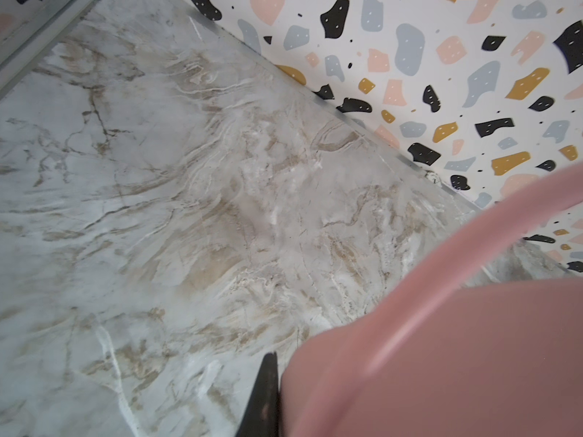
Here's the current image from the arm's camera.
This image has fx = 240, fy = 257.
1. Which of the spot at pixel (222,98) or the spot at pixel (1,385) is the shorter distance from the camera?
The spot at pixel (1,385).
2. Give me the depth of the spot at pixel (292,336).
25.7 centimetres.
3. Which one is less deep in the scene, the spot at pixel (143,164) or the spot at pixel (59,223)?
The spot at pixel (59,223).
4. How much distance separates the camera from the spot at pixel (558,18)?
26.0 centimetres.
5. depth of the spot at pixel (223,121)
29.7 centimetres.
6. Distance of the spot at pixel (1,385) relative to the spot at pixel (143,164)?
18.8 centimetres.
